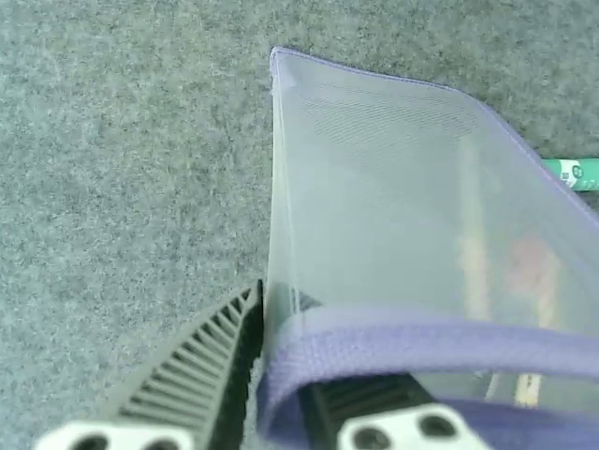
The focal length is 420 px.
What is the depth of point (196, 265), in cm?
25.8
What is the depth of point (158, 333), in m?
0.26
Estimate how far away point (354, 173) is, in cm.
22.7
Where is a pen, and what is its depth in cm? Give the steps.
Location: (573, 172)
Edge pixels: (570, 159), (570, 187)
Size in pixels = 187 − 159 = 28 px
Physical size ≈ 1.7 cm
Depth = focal length × physical size ÷ size in pixels = 420 × 1.7 ÷ 28 = 25.5 cm
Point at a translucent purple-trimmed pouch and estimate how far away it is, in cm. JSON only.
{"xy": [394, 206], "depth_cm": 22.3}
